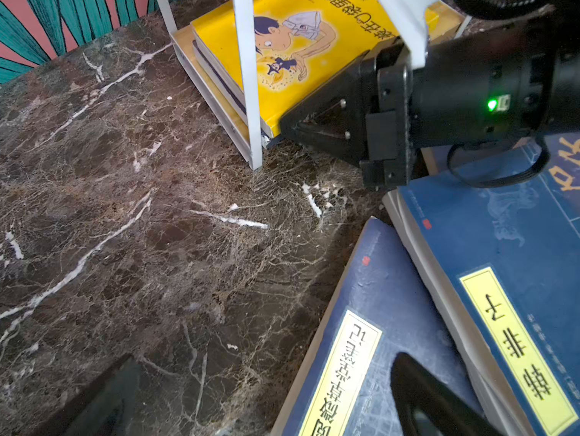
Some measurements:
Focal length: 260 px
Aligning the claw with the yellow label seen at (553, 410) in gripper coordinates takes 7.1 inches right and 3.2 inches down.
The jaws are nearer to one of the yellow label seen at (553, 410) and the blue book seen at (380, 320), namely the blue book.
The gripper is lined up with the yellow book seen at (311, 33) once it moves 2.1 inches right and 5.0 inches up.
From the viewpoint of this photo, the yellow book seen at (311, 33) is 10.2 inches away.
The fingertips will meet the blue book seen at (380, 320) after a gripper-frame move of 3.7 inches right, 2.7 inches down and 3.4 inches forward.
